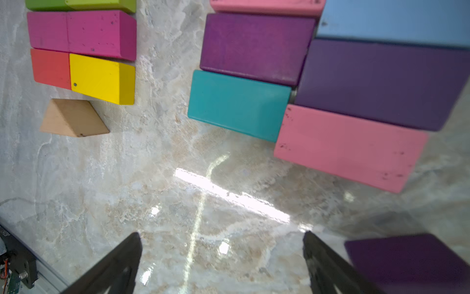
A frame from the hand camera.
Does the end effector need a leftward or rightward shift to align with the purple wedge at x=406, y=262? right
